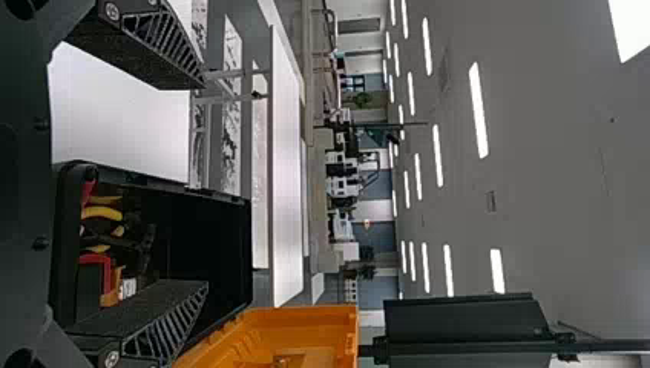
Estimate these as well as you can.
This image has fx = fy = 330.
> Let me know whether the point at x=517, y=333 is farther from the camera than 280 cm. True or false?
false
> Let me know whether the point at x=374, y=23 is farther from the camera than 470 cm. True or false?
true
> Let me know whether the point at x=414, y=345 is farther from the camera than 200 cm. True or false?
false
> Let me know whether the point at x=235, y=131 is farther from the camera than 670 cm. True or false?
false
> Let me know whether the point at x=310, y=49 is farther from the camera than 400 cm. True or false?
true
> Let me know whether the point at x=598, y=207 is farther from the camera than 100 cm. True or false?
true
